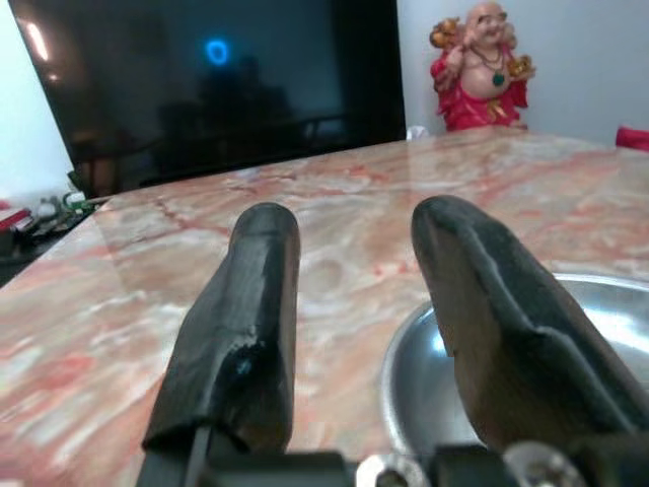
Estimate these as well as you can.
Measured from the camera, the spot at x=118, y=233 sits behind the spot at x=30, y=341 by twenty-five centimetres.
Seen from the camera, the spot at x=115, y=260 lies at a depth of fifty centimetres.
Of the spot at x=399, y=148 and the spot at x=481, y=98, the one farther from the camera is the spot at x=481, y=98.
